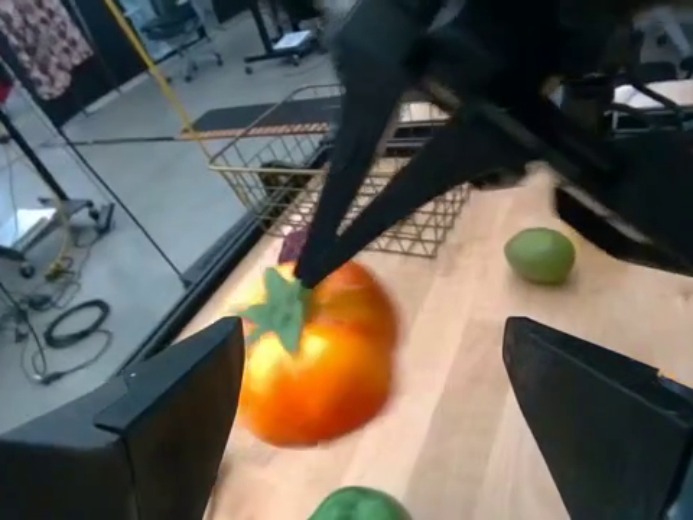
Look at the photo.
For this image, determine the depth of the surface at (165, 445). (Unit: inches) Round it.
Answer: 3 inches
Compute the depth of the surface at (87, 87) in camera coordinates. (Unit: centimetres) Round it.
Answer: 466 centimetres
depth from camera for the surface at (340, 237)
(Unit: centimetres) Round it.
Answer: 15 centimetres
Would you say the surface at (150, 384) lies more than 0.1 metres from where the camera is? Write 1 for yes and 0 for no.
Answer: 0
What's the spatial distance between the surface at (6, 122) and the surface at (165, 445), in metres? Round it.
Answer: 3.19 metres
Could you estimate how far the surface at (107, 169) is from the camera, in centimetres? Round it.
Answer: 353 centimetres
